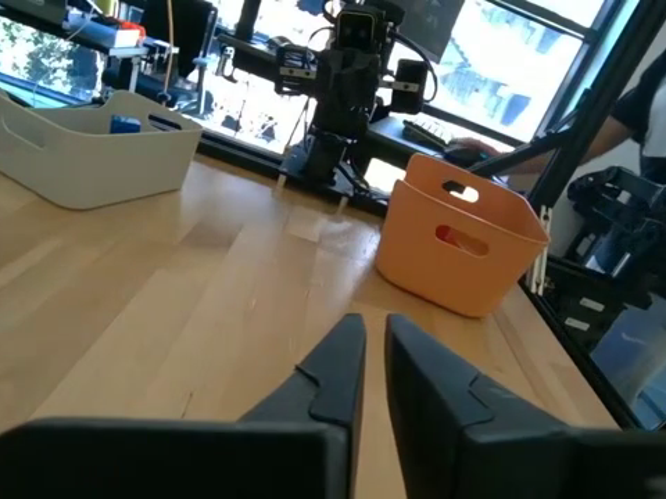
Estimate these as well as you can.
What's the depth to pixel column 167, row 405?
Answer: 11.4 inches
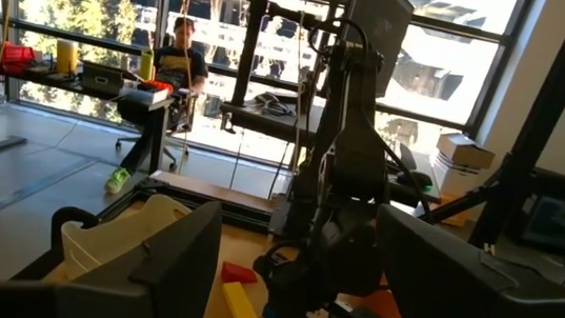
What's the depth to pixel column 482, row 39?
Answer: 128.1 inches
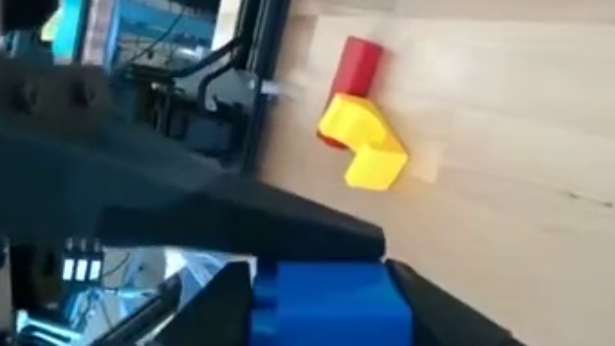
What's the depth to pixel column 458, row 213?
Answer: 12.4 inches
